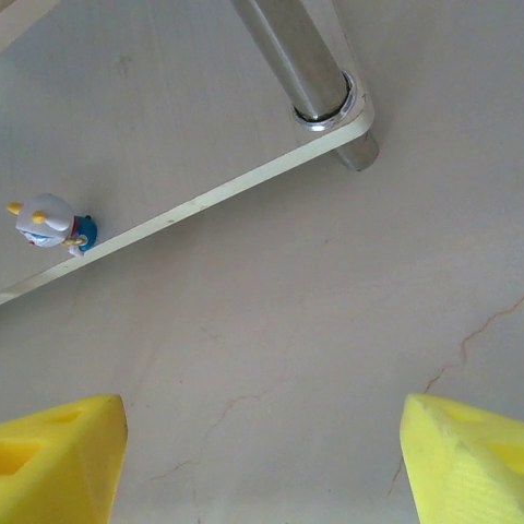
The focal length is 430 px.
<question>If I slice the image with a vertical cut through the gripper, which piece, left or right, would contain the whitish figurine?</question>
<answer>left</answer>
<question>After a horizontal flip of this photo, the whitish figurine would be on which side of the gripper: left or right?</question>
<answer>right</answer>
